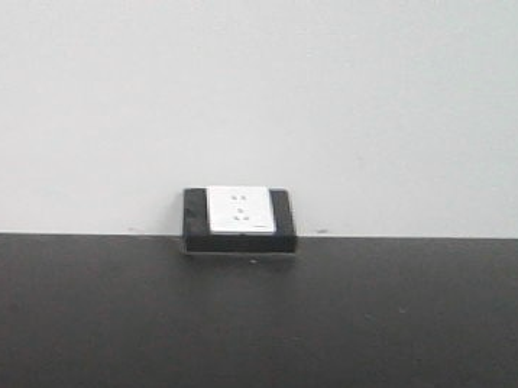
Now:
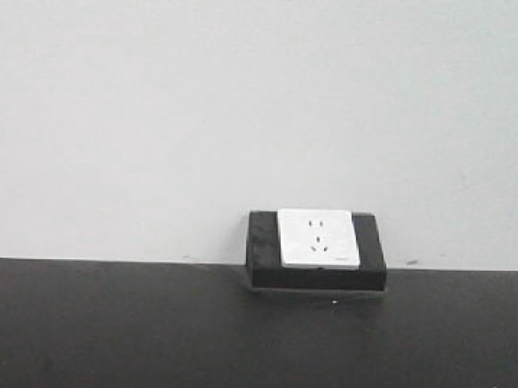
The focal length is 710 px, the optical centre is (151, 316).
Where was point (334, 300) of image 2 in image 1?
[254, 260]
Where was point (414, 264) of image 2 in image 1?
[323, 232]
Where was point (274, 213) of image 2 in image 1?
[203, 190]
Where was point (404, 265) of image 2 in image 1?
[315, 234]
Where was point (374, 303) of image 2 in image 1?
[287, 263]
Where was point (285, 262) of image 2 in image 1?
[213, 230]
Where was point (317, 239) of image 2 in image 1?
[240, 211]
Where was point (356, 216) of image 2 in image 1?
[272, 191]
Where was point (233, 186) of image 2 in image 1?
[169, 167]
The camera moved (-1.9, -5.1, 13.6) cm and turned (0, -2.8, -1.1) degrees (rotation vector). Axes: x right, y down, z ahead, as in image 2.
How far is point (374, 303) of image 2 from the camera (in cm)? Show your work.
Match in image 1: (287, 263)
Lens distortion: small
With the camera's turn undone = (287, 263) rotated by (0, 2.8, 1.1) degrees = (324, 265)
Parallax in x = 324 - 374 = -50 px
Pixels from centre = 324 - 151 = 173 px
Depth = (focal length * move right - pixels from centre * move ahead) / parallax = (710 * (-1.9) - 173 * 13.6) / (-50) = (-1349 - 2352.8) / (-50) = -3701.8 / (-50) = 74.0 cm
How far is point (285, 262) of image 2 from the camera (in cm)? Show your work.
Match in image 1: (213, 230)
Lens distortion: small
With the camera's turn undone = (213, 230) rotated by (0, 2.8, 1.1) degrees = (250, 231)
Parallax in x = 250 - 285 = -35 px
Pixels from centre = 250 - 151 = 99 px
Depth = (focal length * move right - pixels from centre * move ahead) / parallax = (710 * (-1.9) - 99 * 13.6) / (-35) = (-1349 - 1346.4) / (-35) = -2695.4 / (-35) = 77.0 cm
